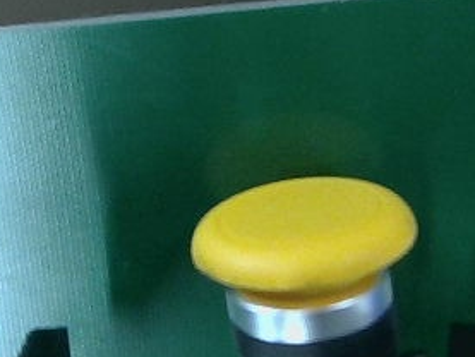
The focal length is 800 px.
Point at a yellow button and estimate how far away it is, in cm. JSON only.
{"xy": [302, 242], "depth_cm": 13.8}
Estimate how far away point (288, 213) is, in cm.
14.8
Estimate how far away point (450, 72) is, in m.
0.157
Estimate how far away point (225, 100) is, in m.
0.161
